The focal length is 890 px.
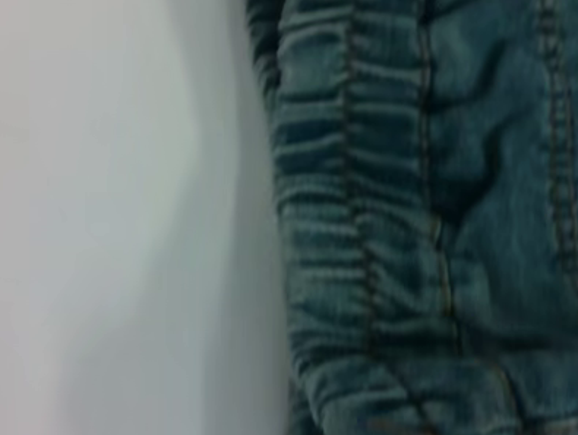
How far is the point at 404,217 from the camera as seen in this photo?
0.691 feet

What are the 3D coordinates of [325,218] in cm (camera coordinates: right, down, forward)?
(0.9, 0.0, 20.9)

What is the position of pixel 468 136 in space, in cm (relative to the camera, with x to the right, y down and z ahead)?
(4.7, -2.1, 23.5)

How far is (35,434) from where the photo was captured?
18.5cm

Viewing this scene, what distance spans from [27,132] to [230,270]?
55 mm

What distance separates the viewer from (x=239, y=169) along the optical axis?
21.8cm

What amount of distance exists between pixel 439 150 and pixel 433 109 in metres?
0.01

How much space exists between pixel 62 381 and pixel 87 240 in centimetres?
3.1

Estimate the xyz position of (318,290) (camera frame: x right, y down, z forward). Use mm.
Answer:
(7, 17, 209)

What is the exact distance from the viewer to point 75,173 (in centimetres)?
19.9

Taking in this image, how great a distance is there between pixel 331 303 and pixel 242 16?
0.250ft

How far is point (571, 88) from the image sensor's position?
0.864ft

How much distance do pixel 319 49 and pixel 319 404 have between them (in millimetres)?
84

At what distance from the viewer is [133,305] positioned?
0.20m

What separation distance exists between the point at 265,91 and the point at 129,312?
64mm

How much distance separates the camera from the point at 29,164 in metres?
0.20

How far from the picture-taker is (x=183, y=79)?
0.708 feet

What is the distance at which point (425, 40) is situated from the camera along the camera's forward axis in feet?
0.74
